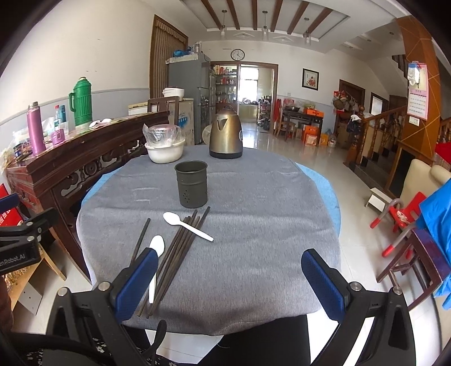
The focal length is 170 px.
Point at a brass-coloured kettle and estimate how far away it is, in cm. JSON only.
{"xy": [225, 135], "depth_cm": 69.7}
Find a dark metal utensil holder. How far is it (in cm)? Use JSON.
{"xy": [191, 183], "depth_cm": 39.5}
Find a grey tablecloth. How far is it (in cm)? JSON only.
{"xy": [253, 224], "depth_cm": 38.6}
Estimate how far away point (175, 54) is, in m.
2.173
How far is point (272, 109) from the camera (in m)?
4.101
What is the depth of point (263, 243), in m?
0.339
